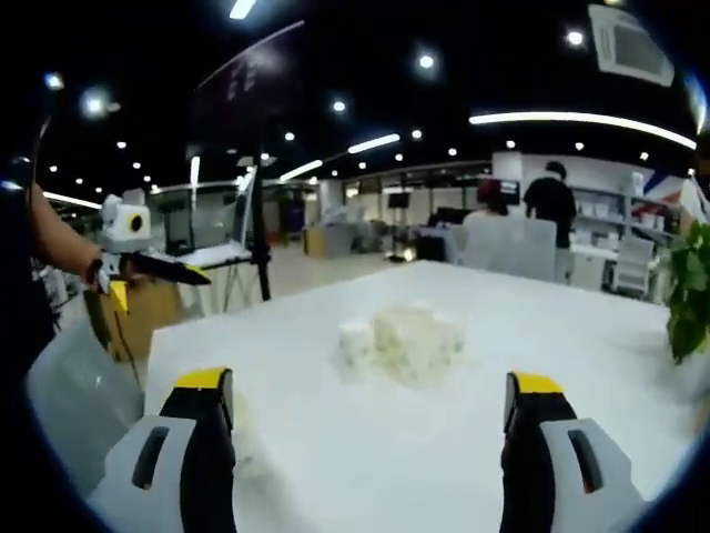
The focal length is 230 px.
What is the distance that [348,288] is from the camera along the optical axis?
79.5 centimetres

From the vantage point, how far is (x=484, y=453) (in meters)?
0.174

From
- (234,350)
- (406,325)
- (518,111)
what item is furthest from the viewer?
(518,111)

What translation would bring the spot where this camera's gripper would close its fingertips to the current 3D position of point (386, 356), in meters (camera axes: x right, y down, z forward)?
(0.018, 0.069, 0.193)

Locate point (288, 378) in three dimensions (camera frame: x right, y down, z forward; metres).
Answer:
(-0.121, 0.169, 0.328)

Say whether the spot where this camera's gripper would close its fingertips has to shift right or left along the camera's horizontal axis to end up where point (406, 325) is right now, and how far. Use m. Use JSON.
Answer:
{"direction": "right", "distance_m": 0.046}

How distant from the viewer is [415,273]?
38.14 inches

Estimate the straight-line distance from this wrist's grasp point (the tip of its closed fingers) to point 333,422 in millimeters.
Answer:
183

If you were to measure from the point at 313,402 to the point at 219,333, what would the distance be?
1.042 feet

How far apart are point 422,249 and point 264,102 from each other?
441.8cm

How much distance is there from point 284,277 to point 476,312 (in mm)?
3857

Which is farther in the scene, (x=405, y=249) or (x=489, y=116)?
(x=405, y=249)

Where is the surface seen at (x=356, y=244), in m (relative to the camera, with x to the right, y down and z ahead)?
(-0.236, -0.647, 5.941)

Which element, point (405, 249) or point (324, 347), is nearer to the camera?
point (324, 347)

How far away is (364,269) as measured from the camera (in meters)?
4.461

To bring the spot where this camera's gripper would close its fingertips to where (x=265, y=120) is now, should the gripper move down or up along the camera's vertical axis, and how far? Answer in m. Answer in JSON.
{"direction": "up", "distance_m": 0.472}

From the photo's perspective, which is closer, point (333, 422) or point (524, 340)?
point (333, 422)

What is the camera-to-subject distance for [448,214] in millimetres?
4845

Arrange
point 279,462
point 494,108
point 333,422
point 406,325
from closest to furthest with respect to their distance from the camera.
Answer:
point 279,462 < point 333,422 < point 406,325 < point 494,108

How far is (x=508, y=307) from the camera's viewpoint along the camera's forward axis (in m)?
0.572

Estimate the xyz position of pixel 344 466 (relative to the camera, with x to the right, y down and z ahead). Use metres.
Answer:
(-0.022, 0.203, 0.179)

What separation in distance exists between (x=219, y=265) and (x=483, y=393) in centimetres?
64.7

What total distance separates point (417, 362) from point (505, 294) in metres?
0.546

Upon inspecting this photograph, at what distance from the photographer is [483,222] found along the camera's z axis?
3.351 ft

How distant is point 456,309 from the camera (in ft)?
1.919

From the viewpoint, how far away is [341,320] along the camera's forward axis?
0.546m

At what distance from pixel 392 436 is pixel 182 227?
23.320ft
